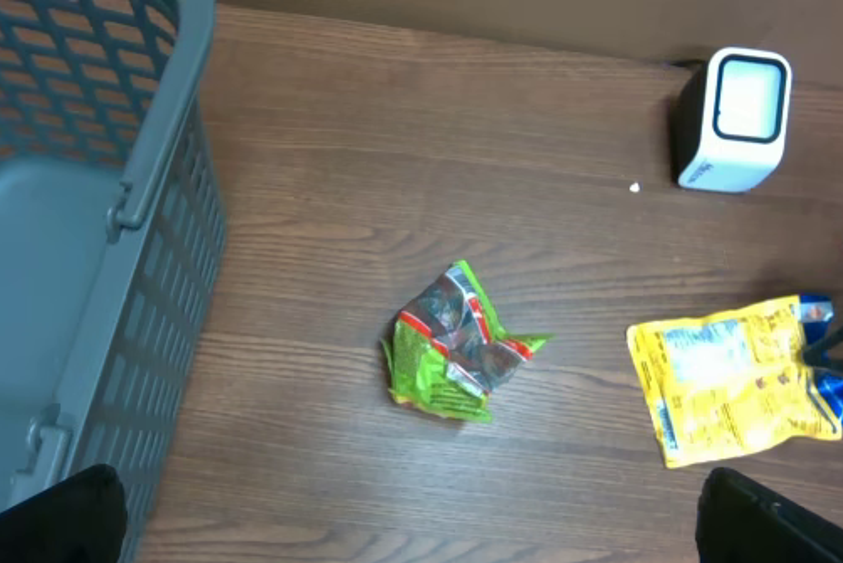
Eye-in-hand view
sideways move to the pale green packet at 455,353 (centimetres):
4 right
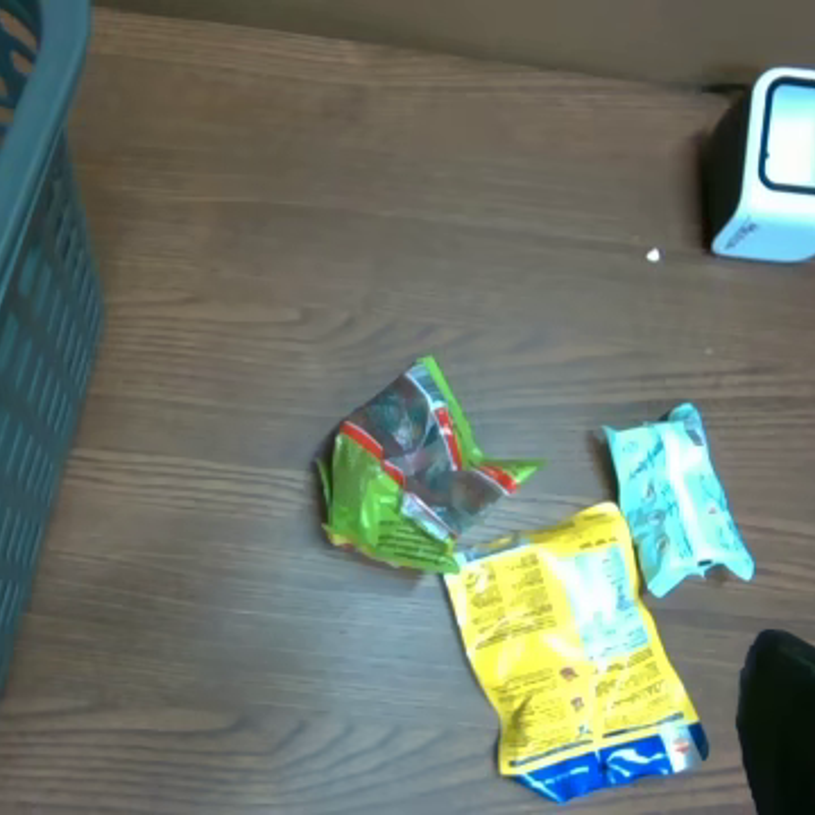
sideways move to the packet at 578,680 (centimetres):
15 right
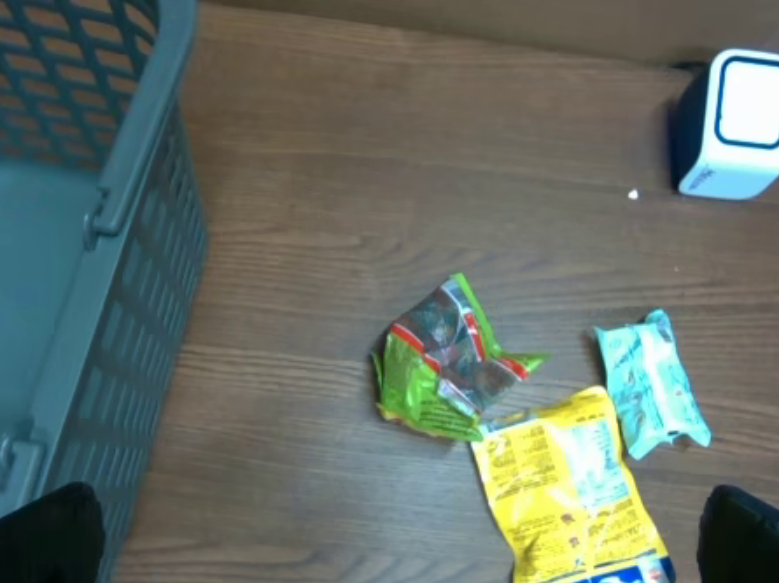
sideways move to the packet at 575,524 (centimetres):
15 right
